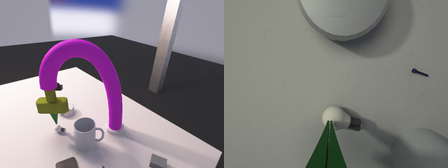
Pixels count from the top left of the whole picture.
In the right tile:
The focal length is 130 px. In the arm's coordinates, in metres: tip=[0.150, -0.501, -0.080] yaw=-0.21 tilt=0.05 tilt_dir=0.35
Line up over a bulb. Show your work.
Bulb: at (341, 119)
Going straight down, the gripper lands at: (329, 119)
Offset right in the picture ≈ 0.014 m
Offset up in the picture ≈ -0.001 m
Picture right, in the arm's axes = (cos(yaw), sin(yaw)) = (cos(-0.21), sin(-0.21)) = (0.978, -0.208)
Picture up, in the arm's axes = (-sin(yaw), cos(yaw)) = (0.208, 0.978)
Move = offset right × picture right + offset up × picture up = 0.014 × (0.978, -0.208) + (-0.001) × (0.208, 0.978) = (0.013, -0.004) m
New position = tip + move = (0.150, -0.501) + (0.013, -0.004) = (0.163, -0.505) m
Length of the move = √(0.013² + (-0.004)²) = 0.014 m
Lined up already (within 0.02 m)? 0.014 < 0.02, so yes
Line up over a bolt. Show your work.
Bolt: at (415, 70)
Going straight down, the gripper lands at: (329, 119)
Offset right in the picture ≈ 0.109 m
Offset up in the picture ≈ 0.053 m
Picture right, in the arm's axes = (cos(yaw), sin(yaw)) = (cos(-0.21), sin(-0.21)) = (0.978, -0.208)
Picture up, in the arm's axes = (-sin(yaw), cos(yaw)) = (0.208, 0.978)
Move = offset right × picture right + offset up × picture up = 0.109 × (0.978, -0.208) + 0.053 × (0.208, 0.978) = (0.118, 0.029) m
New position = tip + move = (0.150, -0.501) + (0.118, 0.029) = (0.268, -0.472) m
Length of the move = √(0.118² + 0.029²) = 0.122 m
Lined up already (within 0.02 m)? 0.122 ≥ 0.02, so no
